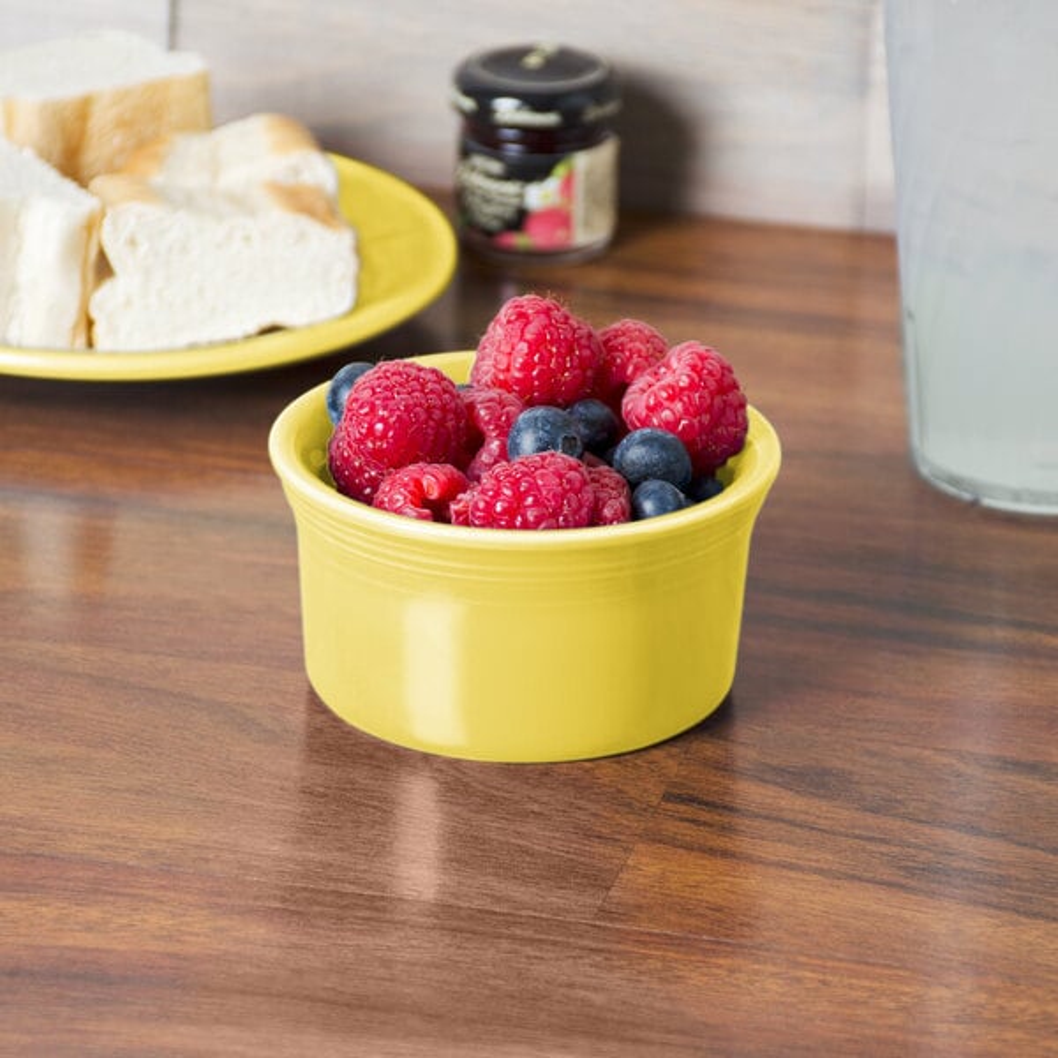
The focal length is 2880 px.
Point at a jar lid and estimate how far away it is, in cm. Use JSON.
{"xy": [536, 87], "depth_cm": 75.7}
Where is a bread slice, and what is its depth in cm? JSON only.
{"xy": [217, 263], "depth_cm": 69.6}
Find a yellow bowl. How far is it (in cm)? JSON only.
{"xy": [515, 610], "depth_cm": 52.1}
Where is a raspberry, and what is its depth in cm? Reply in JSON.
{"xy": [529, 494], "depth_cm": 51.5}
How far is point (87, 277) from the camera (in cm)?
68.7
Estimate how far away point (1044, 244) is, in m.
0.602
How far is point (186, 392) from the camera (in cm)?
69.3
